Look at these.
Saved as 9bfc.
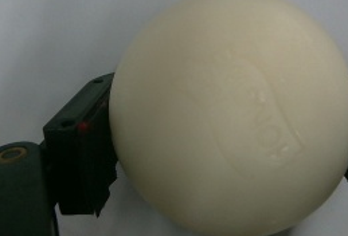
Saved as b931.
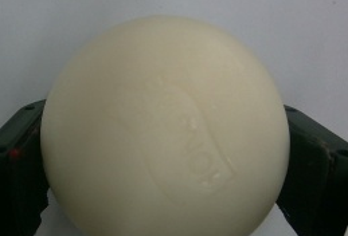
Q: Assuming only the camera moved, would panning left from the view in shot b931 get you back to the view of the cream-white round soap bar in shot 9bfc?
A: yes
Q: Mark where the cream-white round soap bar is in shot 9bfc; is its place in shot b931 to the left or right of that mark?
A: left
